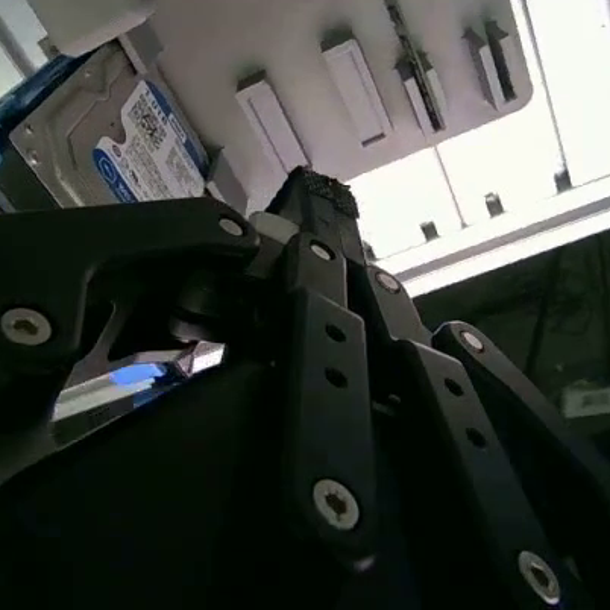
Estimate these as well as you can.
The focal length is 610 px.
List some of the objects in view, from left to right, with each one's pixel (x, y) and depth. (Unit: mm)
white plastic block: [257, 99]; 303 mm
white plastic block: [351, 75]; 297 mm
white plastic block: [419, 108]; 290 mm

